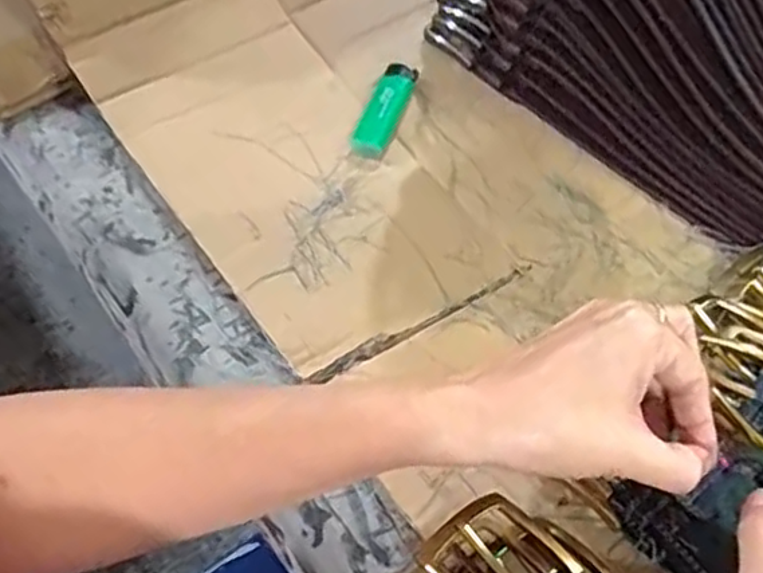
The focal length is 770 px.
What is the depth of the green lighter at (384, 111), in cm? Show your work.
Opposite edges: (404, 64), (362, 157)
Physical span ≈ 6.8 cm
Apparent span = √((404 - 362)² + (157 - 64)²) = 102 px
Depth = focal length × physical span / apparent span = 770 × 6.8 / 102 = 51.3 cm
